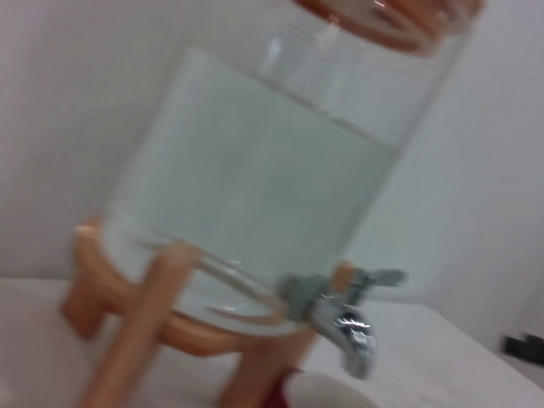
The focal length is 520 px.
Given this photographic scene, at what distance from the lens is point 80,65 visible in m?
0.368

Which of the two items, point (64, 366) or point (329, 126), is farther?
point (64, 366)

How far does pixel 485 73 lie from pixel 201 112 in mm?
495

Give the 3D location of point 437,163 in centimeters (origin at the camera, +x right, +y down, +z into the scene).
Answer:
(22.5, -5.6, 68.7)

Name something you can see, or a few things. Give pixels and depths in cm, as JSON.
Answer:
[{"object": "chrome faucet", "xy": [339, 317], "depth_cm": 27.9}]

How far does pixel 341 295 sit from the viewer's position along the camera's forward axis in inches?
11.42

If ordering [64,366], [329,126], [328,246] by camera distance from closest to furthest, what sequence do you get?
[329,126]
[328,246]
[64,366]

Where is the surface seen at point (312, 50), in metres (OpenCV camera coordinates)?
(0.025, -0.085, 0.282)

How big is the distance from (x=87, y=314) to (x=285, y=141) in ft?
0.723

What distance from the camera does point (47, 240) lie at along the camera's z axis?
42.1cm

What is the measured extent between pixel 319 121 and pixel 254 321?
0.387 feet

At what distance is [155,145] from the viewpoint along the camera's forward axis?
0.934 feet

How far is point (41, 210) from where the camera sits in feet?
1.330

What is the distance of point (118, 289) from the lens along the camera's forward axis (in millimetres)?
262

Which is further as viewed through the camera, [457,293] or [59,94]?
[457,293]

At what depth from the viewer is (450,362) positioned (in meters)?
0.701

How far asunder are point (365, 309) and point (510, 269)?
416 millimetres

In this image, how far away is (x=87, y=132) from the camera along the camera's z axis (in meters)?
0.394
